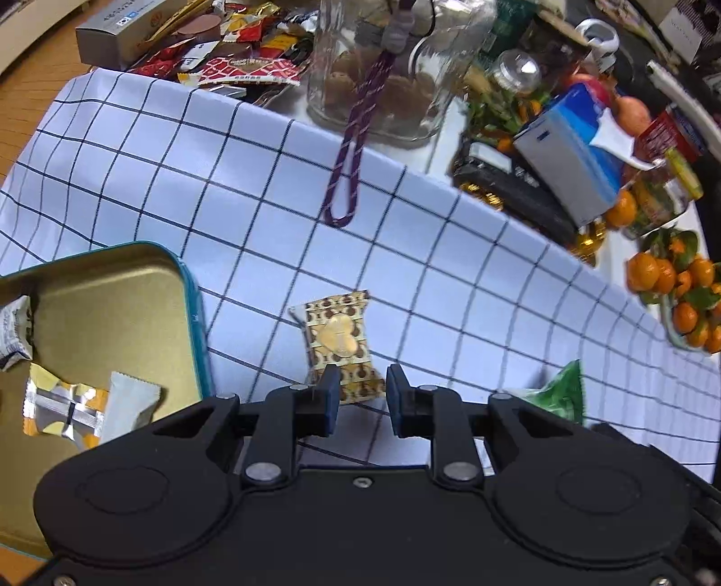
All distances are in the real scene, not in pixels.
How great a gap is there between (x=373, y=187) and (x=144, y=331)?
18.3cm

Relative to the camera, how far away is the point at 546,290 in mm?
246

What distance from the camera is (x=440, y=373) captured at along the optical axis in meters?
0.22

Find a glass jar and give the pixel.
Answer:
(383, 85)

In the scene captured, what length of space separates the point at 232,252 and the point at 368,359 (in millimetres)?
115

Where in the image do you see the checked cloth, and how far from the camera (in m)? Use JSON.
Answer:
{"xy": [450, 280], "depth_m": 0.239}

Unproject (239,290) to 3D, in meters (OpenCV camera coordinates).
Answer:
(-0.083, -0.003, 0.214)

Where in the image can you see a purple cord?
(347, 180)

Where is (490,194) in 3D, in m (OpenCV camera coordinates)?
(0.106, -0.083, 0.259)

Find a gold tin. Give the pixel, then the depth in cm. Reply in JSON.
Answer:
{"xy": [195, 315], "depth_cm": 18.0}

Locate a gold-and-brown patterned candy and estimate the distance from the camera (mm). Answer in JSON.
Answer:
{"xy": [338, 336], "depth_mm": 198}

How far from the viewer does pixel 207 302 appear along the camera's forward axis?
208 mm

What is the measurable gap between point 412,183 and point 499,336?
13.0 cm

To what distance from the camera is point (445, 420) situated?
8.1 centimetres

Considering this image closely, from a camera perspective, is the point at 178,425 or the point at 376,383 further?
the point at 376,383

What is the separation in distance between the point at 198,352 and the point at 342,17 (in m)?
0.23

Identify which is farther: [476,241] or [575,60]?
[575,60]

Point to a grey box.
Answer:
[121, 32]

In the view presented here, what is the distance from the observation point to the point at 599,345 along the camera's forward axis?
25.9 centimetres

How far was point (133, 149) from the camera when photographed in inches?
7.37

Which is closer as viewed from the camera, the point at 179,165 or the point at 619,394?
the point at 179,165

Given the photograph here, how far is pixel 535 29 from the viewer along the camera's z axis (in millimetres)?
260

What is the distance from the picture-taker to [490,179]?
254mm
